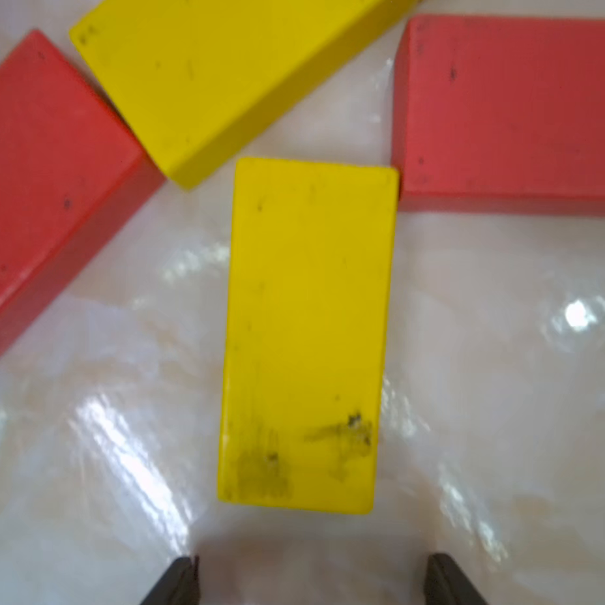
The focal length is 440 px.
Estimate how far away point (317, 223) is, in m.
0.082
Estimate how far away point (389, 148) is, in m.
0.096
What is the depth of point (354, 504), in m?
0.084
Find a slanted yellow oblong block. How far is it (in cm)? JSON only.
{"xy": [304, 334], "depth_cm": 8.3}
